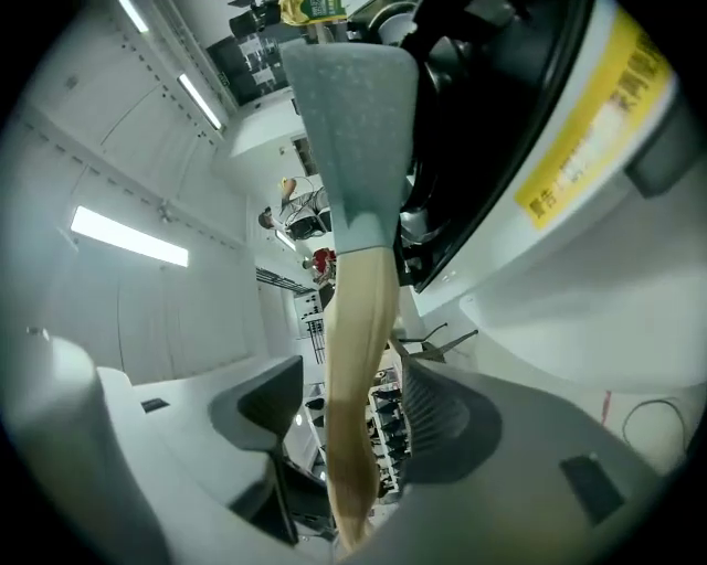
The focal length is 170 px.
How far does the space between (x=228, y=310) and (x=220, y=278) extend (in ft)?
1.647

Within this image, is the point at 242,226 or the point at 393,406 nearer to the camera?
the point at 393,406

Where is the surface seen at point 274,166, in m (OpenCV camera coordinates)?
(-1.432, -2.036, 2.493)

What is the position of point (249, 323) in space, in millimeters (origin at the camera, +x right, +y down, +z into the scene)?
(-1739, 731, 2453)

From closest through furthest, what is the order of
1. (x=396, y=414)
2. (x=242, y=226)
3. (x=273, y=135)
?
1. (x=396, y=414)
2. (x=273, y=135)
3. (x=242, y=226)

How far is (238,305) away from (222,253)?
2.912ft

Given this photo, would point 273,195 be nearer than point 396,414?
No

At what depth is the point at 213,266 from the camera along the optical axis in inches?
80.94

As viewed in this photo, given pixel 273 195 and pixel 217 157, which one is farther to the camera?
pixel 273 195

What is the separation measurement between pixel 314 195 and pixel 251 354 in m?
2.548

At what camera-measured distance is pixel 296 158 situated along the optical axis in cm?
248.0

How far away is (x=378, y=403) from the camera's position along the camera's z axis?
5.448ft

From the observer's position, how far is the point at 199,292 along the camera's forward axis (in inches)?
66.86

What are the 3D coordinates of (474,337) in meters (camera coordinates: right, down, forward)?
(0.950, 0.457, 1.126)

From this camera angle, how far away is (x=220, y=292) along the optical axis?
2085 millimetres

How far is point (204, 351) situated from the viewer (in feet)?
5.052

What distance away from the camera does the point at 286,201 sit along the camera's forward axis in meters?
1.504

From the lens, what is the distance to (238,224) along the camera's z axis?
2.758 meters

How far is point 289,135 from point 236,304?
9.379 ft

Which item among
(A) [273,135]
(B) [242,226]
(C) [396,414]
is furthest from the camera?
(B) [242,226]

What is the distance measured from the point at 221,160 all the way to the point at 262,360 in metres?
3.472

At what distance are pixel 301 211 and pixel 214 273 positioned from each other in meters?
1.753

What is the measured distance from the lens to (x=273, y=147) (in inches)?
85.16
